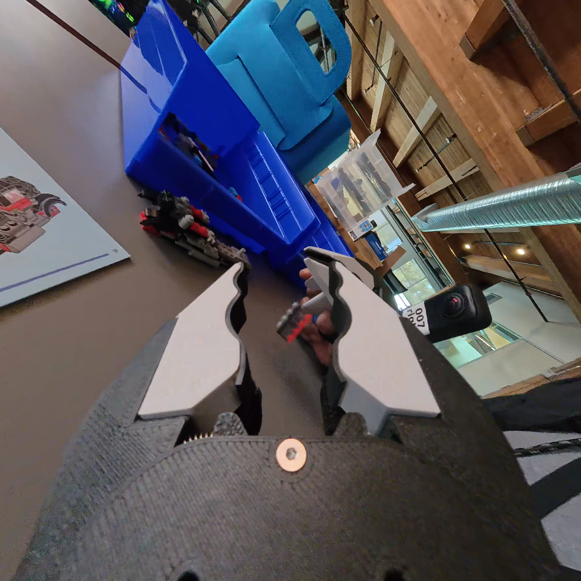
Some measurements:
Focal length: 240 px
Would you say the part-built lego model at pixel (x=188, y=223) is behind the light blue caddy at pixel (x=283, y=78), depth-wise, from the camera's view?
no
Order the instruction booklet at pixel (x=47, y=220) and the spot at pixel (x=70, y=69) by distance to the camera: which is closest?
the instruction booklet at pixel (x=47, y=220)
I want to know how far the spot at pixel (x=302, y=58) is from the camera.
49.2 centimeters
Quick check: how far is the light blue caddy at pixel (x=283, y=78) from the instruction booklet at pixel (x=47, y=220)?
55.6 centimeters
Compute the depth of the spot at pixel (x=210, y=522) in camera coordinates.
4.2 centimeters
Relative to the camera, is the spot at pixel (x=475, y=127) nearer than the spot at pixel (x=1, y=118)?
no
